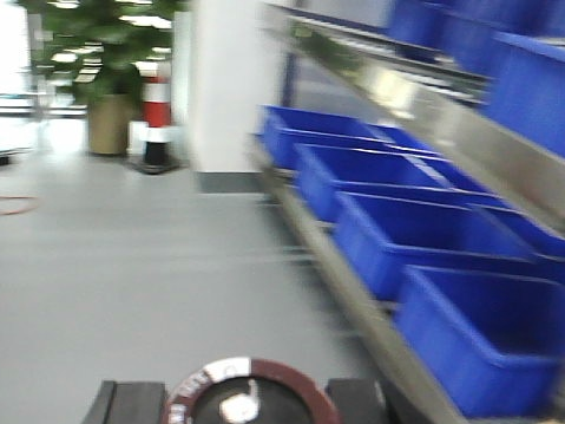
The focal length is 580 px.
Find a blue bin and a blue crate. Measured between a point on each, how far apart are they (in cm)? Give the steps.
Blue bin: pixel (281, 141), depth ≈ 218.6 cm
Blue crate: pixel (483, 310), depth ≈ 145.4 cm
Gap in the image plane ≈ 73.1 cm
Depth gap = 218.6 − 145.4 = 73.2 cm
Total distance = √(gap in the image plane² + depth gap²) = √(73.1² + 73.2²) = 103.4 cm
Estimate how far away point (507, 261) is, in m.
1.53
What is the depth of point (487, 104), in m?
1.14
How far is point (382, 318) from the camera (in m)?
1.43
